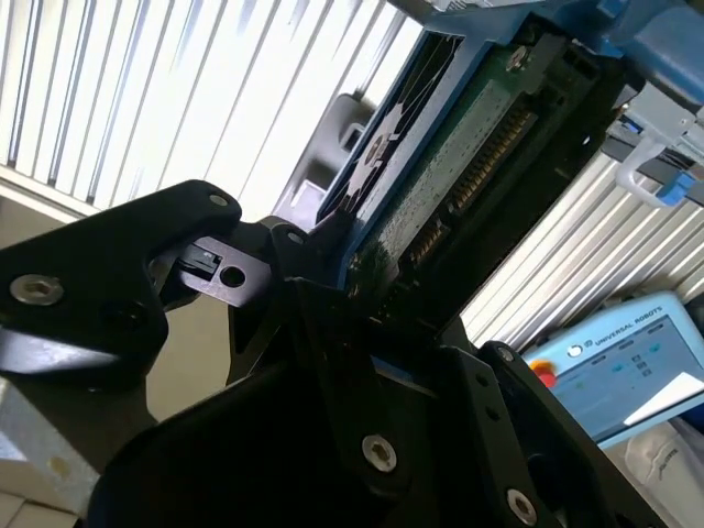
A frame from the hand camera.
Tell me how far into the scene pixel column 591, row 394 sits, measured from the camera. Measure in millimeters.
About 557 mm.
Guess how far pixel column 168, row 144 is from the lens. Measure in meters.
About 0.439 m.
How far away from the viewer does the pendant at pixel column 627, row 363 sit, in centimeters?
About 53.4 cm.
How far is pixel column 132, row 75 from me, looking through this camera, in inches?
About 16.0 in.
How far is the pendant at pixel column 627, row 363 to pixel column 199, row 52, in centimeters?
About 59.2 cm.
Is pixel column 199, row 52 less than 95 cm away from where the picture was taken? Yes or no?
Yes.
